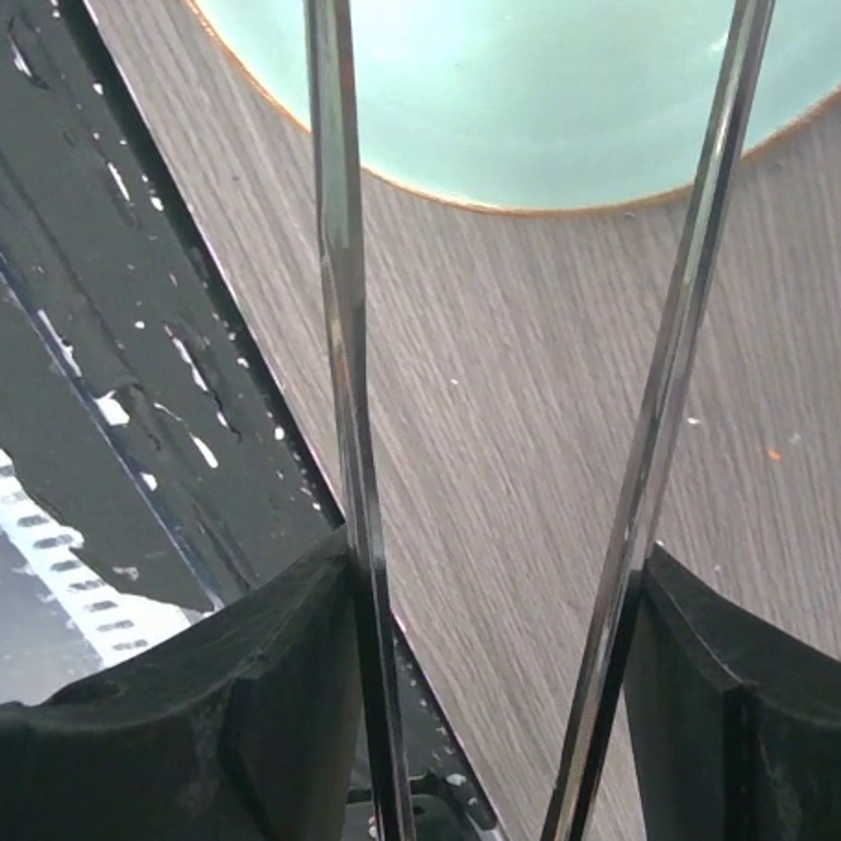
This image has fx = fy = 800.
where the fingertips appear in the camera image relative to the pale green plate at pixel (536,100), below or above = Below.
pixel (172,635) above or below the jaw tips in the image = Below.
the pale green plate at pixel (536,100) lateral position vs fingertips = Right: 11 mm.
